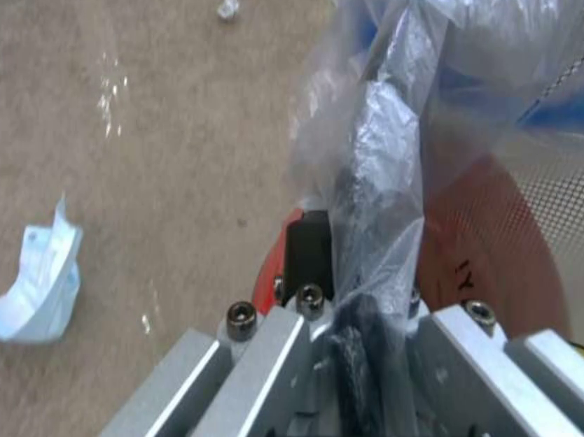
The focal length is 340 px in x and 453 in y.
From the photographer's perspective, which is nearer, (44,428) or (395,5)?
(395,5)

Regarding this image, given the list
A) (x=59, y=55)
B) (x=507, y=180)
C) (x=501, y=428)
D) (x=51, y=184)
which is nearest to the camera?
(x=501, y=428)

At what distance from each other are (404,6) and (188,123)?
410 millimetres

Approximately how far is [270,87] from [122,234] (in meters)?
0.26

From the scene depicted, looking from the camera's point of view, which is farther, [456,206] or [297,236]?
[456,206]

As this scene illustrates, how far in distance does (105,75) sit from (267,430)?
1.626 feet

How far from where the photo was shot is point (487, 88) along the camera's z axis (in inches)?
5.30

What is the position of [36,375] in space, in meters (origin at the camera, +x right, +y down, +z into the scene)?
(-0.266, 0.123, 0.365)

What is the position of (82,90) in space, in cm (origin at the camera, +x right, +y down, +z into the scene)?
(-27.1, -12.5, 45.1)

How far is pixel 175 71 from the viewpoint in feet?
1.60

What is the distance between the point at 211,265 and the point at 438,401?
375mm

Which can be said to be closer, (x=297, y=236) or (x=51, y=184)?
(x=297, y=236)

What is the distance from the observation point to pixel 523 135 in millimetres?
193

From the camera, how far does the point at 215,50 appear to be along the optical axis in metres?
0.51

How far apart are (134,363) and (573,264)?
0.40m

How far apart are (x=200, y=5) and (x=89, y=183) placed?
0.26 metres

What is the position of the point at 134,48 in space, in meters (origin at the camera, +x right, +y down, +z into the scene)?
(-0.220, -0.178, 0.482)

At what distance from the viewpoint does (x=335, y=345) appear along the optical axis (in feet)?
0.31

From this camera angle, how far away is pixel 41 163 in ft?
1.37

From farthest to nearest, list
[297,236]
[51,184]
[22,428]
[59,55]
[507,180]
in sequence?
[59,55]
[51,184]
[22,428]
[507,180]
[297,236]

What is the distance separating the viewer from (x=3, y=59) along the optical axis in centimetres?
43.8

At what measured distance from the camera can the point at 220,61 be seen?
50.6 cm

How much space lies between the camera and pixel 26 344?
37.0cm
